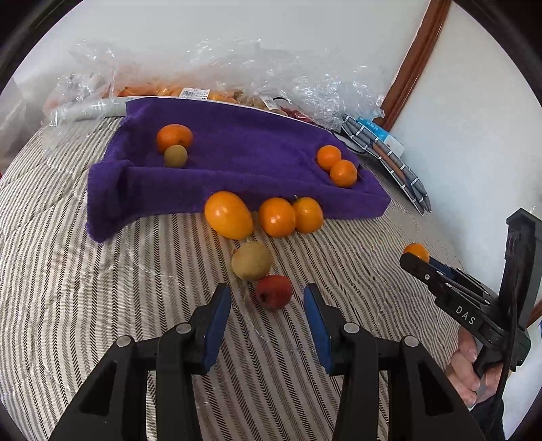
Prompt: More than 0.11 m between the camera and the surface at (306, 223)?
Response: yes

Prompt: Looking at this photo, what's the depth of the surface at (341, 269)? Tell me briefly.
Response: Close to 0.191 m.

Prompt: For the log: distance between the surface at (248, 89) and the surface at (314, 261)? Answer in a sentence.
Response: I'd say 0.400 m.

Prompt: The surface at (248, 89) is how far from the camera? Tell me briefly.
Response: About 0.374 m.

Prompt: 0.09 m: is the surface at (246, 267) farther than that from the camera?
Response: yes

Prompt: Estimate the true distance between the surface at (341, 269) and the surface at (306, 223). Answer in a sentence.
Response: They're about 0.057 m apart.

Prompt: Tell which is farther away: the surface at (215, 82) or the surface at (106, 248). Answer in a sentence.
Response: The surface at (215, 82) is further away.

